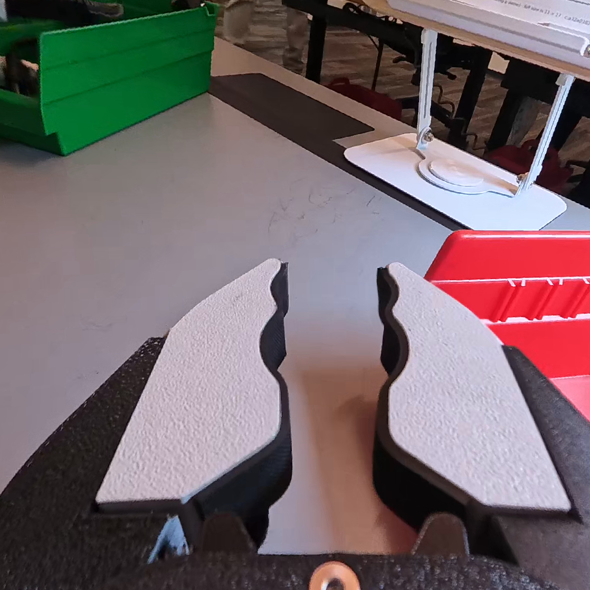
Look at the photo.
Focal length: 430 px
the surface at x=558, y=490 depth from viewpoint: 6.0 centimeters.
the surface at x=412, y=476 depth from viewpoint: 6.7 centimeters.
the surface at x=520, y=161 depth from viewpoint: 182.7 centimeters.
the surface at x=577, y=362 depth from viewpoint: 24.8 centimeters.
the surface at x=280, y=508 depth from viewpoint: 19.1 centimeters.
